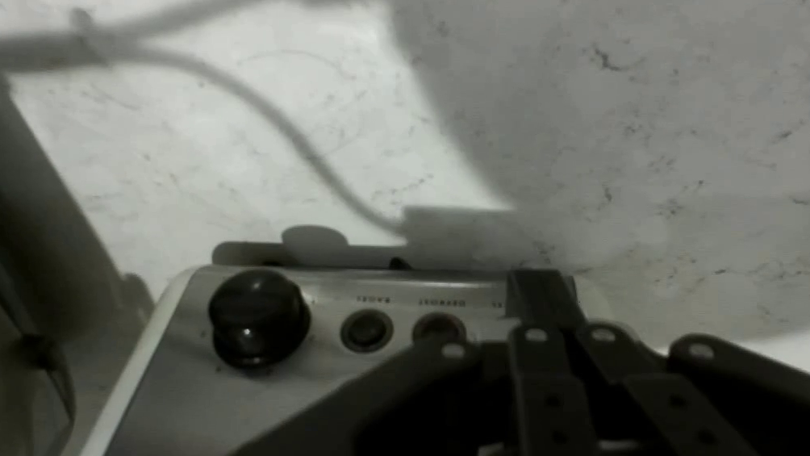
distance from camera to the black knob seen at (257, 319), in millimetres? 170 millimetres.
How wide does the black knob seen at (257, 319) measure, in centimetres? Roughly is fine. 3 centimetres.
